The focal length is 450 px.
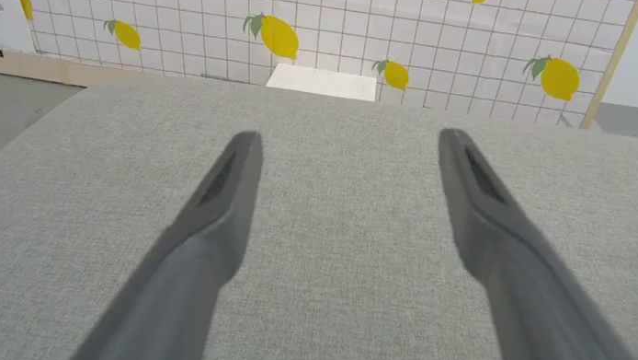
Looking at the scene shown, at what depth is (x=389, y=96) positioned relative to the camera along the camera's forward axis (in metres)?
0.962

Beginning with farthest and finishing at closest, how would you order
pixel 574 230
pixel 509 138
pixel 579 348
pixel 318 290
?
pixel 509 138 → pixel 574 230 → pixel 318 290 → pixel 579 348

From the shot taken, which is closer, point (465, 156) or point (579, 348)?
point (579, 348)

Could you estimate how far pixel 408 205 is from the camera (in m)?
0.318

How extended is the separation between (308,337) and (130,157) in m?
0.202

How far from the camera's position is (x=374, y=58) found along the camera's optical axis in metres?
0.920

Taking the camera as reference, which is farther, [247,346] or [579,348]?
[247,346]

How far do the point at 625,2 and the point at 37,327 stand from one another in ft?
3.242

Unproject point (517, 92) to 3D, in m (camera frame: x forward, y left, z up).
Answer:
(0.924, -0.424, 0.187)

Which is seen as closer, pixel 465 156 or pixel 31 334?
pixel 465 156

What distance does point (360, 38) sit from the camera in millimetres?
895

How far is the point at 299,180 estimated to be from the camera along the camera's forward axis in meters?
0.332

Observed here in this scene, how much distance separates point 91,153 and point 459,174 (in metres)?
0.335

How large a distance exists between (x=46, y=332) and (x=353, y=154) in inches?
9.02

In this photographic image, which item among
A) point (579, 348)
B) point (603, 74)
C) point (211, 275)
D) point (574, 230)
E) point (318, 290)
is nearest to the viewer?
point (579, 348)

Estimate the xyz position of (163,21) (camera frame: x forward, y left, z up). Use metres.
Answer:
(0.936, 0.338, 0.343)

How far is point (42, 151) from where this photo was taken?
0.360 m

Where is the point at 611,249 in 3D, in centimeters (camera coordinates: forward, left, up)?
(29.9, -19.6, -4.6)

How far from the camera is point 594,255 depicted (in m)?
0.292

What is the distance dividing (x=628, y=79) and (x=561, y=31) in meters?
0.367

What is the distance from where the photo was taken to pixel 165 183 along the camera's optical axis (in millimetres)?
325

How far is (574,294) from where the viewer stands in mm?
65

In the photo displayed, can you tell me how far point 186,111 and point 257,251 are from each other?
18.4 cm
